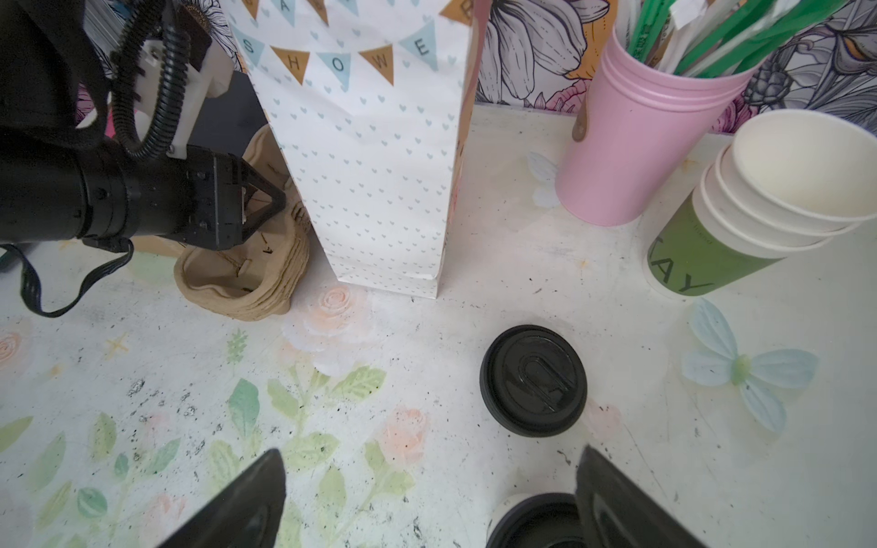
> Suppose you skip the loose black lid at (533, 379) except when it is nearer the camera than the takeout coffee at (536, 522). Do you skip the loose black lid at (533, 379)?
yes
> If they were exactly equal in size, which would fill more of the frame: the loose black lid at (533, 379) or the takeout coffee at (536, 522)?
the takeout coffee
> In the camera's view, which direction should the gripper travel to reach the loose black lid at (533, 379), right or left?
right
